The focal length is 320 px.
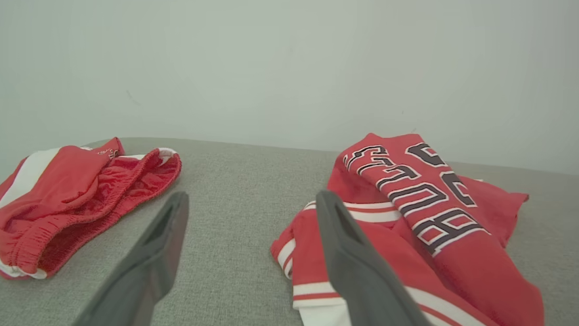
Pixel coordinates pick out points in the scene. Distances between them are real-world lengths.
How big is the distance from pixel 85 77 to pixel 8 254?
20.70 inches

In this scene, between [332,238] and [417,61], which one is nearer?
[332,238]

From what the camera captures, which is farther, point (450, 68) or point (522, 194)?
point (450, 68)

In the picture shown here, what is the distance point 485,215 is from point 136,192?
0.354 meters

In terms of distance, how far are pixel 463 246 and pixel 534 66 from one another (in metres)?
0.571

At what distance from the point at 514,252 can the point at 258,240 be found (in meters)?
0.237

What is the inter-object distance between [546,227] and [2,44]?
0.926 metres

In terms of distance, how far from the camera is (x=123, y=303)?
62mm

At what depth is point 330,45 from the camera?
611 mm

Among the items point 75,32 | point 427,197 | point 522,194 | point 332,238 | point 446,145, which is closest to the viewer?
point 332,238

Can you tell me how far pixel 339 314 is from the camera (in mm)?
217

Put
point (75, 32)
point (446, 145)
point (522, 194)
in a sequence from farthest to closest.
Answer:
point (446, 145) > point (75, 32) > point (522, 194)

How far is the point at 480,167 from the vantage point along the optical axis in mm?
513

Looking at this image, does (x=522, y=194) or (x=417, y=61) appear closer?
(x=522, y=194)

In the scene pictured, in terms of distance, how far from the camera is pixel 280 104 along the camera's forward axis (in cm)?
64.7

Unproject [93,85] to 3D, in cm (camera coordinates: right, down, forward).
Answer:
(-39.8, -16.1, 61.4)

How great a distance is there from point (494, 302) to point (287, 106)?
1.648 ft

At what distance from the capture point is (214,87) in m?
0.629

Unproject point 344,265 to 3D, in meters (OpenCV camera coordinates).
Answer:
(0.014, 0.027, 0.084)

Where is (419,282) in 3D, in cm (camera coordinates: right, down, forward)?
(8.5, 7.9, 21.3)

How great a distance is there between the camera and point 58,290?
0.691 ft

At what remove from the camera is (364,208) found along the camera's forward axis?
0.874ft

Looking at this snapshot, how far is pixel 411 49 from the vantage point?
621 millimetres
